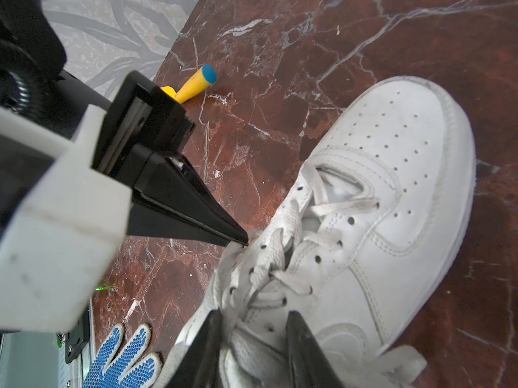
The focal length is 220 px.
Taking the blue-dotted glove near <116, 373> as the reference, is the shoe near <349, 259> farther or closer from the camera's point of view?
Closer.

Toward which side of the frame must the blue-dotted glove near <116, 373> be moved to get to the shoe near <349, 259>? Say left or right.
Right.

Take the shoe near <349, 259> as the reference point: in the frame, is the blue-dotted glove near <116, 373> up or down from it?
Down.

